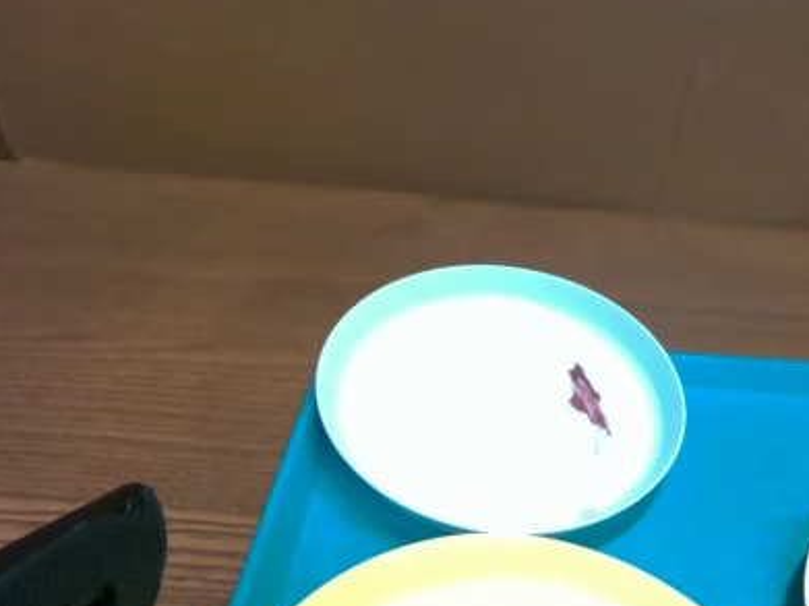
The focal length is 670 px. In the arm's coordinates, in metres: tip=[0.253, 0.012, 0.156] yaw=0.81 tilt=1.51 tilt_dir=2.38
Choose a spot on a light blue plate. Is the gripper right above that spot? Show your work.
Light blue plate: pixel (497, 396)
Going straight down, the gripper lands: below the image
Gap right in the image ~ 0.019 m
Gap up in the image ~ 0.217 m
Image right, in the arm's axes = (cos(yaw), sin(yaw)) = (cos(0.81), sin(0.81)) = (0.689, 0.724)
Image up, in the arm's axes = (-sin(yaw), cos(yaw)) = (-0.724, 0.689)
Move = gap right * image right + gap up * image up = 0.019 * (0.689, 0.724) + 0.217 * (-0.724, 0.689) = (-0.144, 0.163) m
New position = tip + move = (0.253, 0.012) + (-0.144, 0.163) = (0.109, 0.175) m
Distance to move = sqrt((-0.144)**2 + 0.163**2) = 0.217 m
Lined up (within 0.02 m)? 0.217 >= 0.02, so no
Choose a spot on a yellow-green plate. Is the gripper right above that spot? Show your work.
Yellow-green plate: pixel (497, 602)
Going straight down, the gripper lands: below the image
Gap right in the image ~ 0.019 m
Gap up in the image ~ 0.095 m
Image right, in the arm's axes = (cos(yaw), sin(yaw)) = (cos(0.81), sin(0.81)) = (0.689, 0.724)
Image up, in the arm's axes = (-sin(yaw), cos(yaw)) = (-0.724, 0.689)
Move = gap right * image right + gap up * image up = 0.019 * (0.689, 0.724) + 0.095 * (-0.724, 0.689) = (-0.056, 0.079) m
New position = tip + move = (0.253, 0.012) + (-0.056, 0.079) = (0.197, 0.091) m
Distance to move = sqrt((-0.056)**2 + 0.079**2) = 0.097 m
Lined up (within 0.02 m)? 0.097 >= 0.02, so no
